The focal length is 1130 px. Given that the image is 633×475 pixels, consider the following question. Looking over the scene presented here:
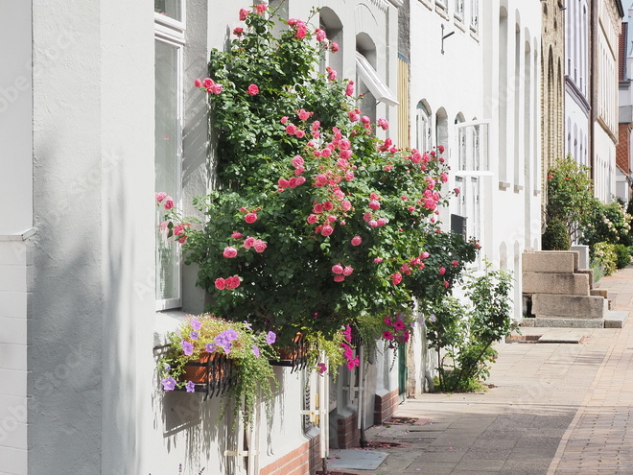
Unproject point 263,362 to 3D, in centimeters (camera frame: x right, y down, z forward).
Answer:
(-34, 80, 716)

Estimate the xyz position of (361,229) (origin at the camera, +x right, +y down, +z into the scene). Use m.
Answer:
(0.27, -0.05, 6.97)

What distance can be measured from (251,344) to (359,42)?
5636 millimetres

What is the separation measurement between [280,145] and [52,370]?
295 centimetres

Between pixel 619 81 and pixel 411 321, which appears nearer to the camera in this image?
pixel 411 321

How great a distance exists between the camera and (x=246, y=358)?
6.95m

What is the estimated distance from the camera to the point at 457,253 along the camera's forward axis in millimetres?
11756

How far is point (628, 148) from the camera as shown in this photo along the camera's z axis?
67952mm

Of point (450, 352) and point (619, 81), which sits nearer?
point (450, 352)

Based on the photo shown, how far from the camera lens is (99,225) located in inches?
225

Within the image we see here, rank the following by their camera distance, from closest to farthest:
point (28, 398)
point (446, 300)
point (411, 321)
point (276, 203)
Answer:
point (28, 398), point (276, 203), point (411, 321), point (446, 300)

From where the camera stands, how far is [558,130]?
3185cm

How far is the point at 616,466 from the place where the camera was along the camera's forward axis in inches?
402

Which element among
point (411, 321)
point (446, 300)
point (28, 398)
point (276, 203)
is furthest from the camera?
point (446, 300)

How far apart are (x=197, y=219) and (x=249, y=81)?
1.10m

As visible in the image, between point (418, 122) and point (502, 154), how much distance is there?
8.04 meters

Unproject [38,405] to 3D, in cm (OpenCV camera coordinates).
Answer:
(-137, 83, 549)

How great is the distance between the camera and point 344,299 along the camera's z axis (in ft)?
23.6

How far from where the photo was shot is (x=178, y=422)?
6787 millimetres

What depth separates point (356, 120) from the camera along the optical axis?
851cm

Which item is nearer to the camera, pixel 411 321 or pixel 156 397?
pixel 156 397

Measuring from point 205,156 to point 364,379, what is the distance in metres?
4.37

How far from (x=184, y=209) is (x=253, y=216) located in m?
0.85
